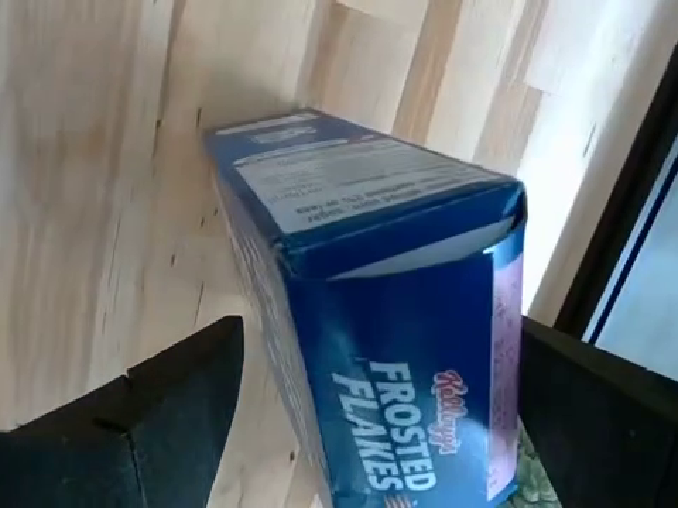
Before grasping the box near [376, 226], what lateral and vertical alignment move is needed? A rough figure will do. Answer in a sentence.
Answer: Adjust 4 millimeters to the left and 35 millimeters up.
